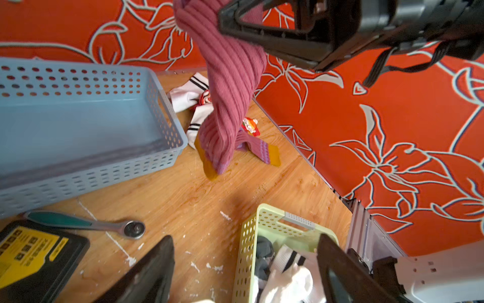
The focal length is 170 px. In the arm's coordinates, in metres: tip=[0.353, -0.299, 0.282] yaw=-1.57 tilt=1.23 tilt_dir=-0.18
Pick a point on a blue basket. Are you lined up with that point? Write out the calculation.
Blue basket: at (86, 68)
Spot straight below the gripper: (171, 283)
Gap right in the image ≈ -0.243 m
Gap up in the image ≈ 0.283 m
Image right, in the arm's axes = (cos(yaw), sin(yaw)) = (cos(-1.57), sin(-1.57)) = (0.001, -1.000)
Image up, in the arm's axes = (-sin(yaw), cos(yaw)) = (1.000, 0.001)
Move = gap right × image right + gap up × image up = -0.243 × (0.001, -1.000) + 0.283 × (1.000, 0.001) = (0.283, 0.243) m
Target = tip + move = (0.353, -0.299) + (0.283, 0.243) = (0.636, -0.056) m
Length of the move = √(0.283² + 0.243²) = 0.373 m
Lined up (within 0.02 m)? 0.373 ≥ 0.02, so no
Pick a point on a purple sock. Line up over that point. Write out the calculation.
Purple sock: at (230, 86)
Spot straight below the gripper: (171, 283)
Gap right in the image ≈ -0.024 m (measured parallel to the ground, though from here the point appears right of the landing spot)
Gap up in the image ≈ 0.103 m
Image right, in the arm's axes = (cos(yaw), sin(yaw)) = (cos(-1.57), sin(-1.57)) = (0.001, -1.000)
Image up, in the arm's axes = (-sin(yaw), cos(yaw)) = (1.000, 0.001)
Move = gap right × image right + gap up × image up = -0.024 × (0.001, -1.000) + 0.103 × (1.000, 0.001) = (0.103, 0.024) m
Target = tip + move = (0.353, -0.299) + (0.103, 0.024) = (0.456, -0.275) m
Length of the move = √(0.103² + 0.024²) = 0.106 m
Lined up before the move (within 0.02 m)? 0.106 ≥ 0.02, so no
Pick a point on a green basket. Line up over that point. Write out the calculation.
Green basket: at (246, 236)
Spot straight below the gripper: (171, 283)
Gap right in the image ≈ 0.116 m
Gap up in the image ≈ 0.072 m
Image right, in the arm's axes = (cos(yaw), sin(yaw)) = (cos(-1.57), sin(-1.57)) = (0.001, -1.000)
Image up, in the arm's axes = (-sin(yaw), cos(yaw)) = (1.000, 0.001)
Move = gap right × image right + gap up × image up = 0.116 × (0.001, -1.000) + 0.072 × (1.000, 0.001) = (0.072, -0.116) m
Target = tip + move = (0.353, -0.299) + (0.072, -0.116) = (0.425, -0.415) m
Length of the move = √(0.072² + (-0.116)²) = 0.137 m
Lined up before the move (within 0.02 m)? 0.137 ≥ 0.02, so no
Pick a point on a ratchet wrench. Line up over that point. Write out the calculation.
Ratchet wrench: at (86, 223)
Spot straight below the gripper: (171, 283)
Gap right in the image ≈ -0.142 m
Gap up in the image ≈ 0.062 m
Image right, in the arm's axes = (cos(yaw), sin(yaw)) = (cos(-1.57), sin(-1.57)) = (0.001, -1.000)
Image up, in the arm's axes = (-sin(yaw), cos(yaw)) = (1.000, 0.001)
Move = gap right × image right + gap up × image up = -0.142 × (0.001, -1.000) + 0.062 × (1.000, 0.001) = (0.062, 0.142) m
Target = tip + move = (0.353, -0.299) + (0.062, 0.142) = (0.415, -0.157) m
Length of the move = √(0.062² + 0.142²) = 0.155 m
Lined up before the move (within 0.02 m)? 0.155 ≥ 0.02, so no
